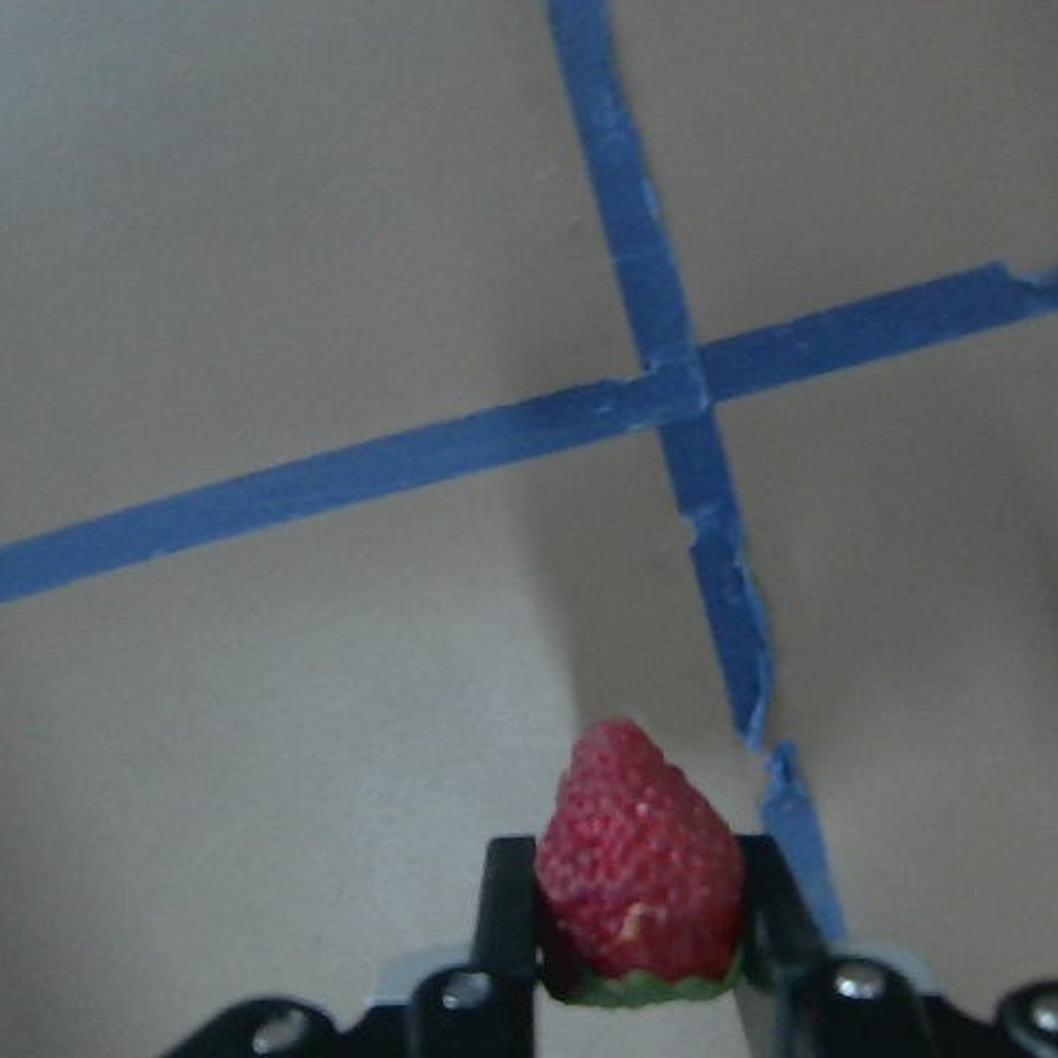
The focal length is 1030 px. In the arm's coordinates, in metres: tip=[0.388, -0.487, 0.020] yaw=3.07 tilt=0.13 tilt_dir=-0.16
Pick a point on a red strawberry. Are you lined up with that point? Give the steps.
Red strawberry: at (640, 873)
Where the gripper would land: (632, 900)
Offset right in the image ≈ 0.003 m
Offset up in the image ≈ 0.014 m
Image right, in the arm's axes = (cos(yaw), sin(yaw)) = (cos(3.07), sin(3.07)) = (-0.997, 0.072)
Image up, in the arm's axes = (-sin(yaw), cos(yaw)) = (-0.072, -0.997)
Move = offset right * image right + offset up * image up = 0.003 * (-0.997, 0.072) + 0.014 * (-0.072, -0.997) = (-0.004, -0.014) m
Target = tip + move = (0.388, -0.487) + (-0.004, -0.014) = (0.384, -0.501) m
Length of the move = sqrt((-0.004)^2 + (-0.014)^2) = 0.015 m
Lined up (within 0.02 m)? 0.015 < 0.02, so yes
